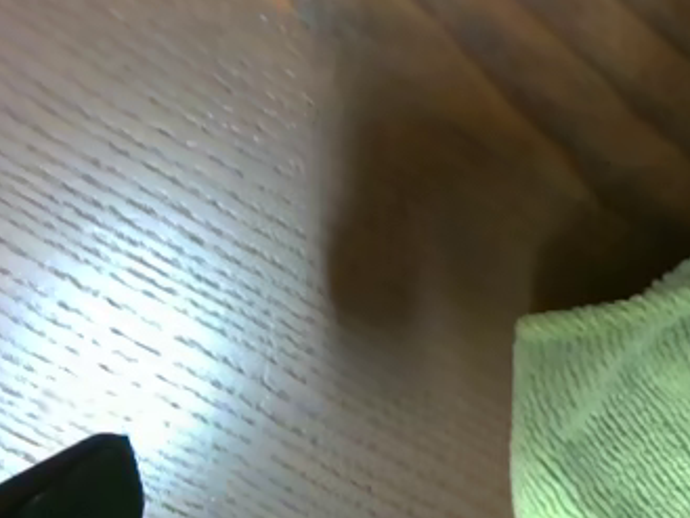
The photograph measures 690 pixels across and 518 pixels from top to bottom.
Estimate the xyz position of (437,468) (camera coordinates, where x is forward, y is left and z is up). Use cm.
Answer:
(16.2, -2.2, -5.0)

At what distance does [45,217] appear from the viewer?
0.513ft

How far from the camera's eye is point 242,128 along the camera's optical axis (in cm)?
14.9

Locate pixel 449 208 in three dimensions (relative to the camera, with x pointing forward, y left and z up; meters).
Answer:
(0.149, -0.023, 0.011)

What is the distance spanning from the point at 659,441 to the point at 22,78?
0.15 meters

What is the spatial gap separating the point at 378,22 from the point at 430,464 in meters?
0.10

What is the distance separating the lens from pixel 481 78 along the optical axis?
0.469ft

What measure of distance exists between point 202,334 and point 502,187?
7.4 cm

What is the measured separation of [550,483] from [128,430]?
0.312 feet

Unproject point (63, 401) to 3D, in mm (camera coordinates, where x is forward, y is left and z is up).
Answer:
(165, 62, -32)

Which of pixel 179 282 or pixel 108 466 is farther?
pixel 179 282

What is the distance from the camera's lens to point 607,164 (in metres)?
0.14

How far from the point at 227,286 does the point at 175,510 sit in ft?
0.18

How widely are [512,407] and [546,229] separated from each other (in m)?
0.04

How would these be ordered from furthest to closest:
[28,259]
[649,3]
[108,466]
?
[28,259], [649,3], [108,466]

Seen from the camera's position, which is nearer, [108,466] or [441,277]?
[108,466]

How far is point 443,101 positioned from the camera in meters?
0.14

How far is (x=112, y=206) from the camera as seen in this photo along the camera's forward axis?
6.10 inches

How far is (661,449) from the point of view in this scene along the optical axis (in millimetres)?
139

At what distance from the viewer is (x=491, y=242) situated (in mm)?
150

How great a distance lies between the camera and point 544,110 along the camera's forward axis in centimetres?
14.3

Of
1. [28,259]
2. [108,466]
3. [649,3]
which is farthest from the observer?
[28,259]
